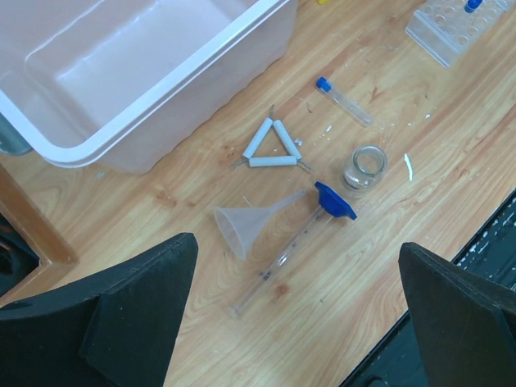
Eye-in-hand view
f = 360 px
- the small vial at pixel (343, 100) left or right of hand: right
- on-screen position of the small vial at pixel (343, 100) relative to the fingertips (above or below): above
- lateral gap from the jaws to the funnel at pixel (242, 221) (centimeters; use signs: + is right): -6
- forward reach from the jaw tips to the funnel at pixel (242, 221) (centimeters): 14
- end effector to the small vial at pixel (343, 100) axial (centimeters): 29
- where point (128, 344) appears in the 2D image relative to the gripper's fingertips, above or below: below
